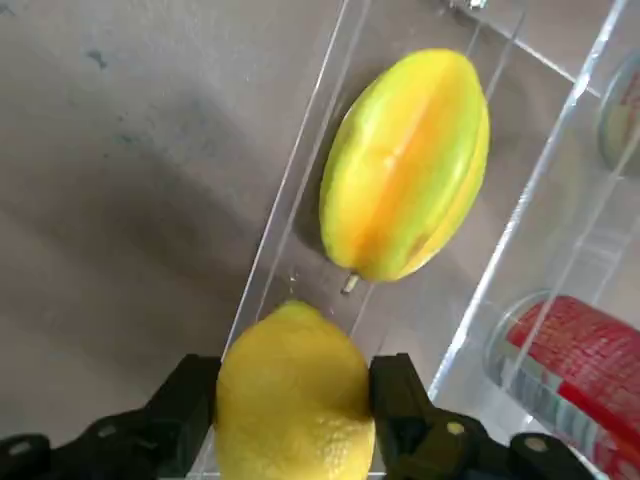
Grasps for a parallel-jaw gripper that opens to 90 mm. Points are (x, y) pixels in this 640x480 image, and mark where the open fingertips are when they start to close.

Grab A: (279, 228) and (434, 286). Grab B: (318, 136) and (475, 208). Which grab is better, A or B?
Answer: B

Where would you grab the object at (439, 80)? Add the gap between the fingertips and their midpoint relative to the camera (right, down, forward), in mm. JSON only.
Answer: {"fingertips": [[318, 133], [477, 205]], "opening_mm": 90, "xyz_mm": [37, -31, 172]}

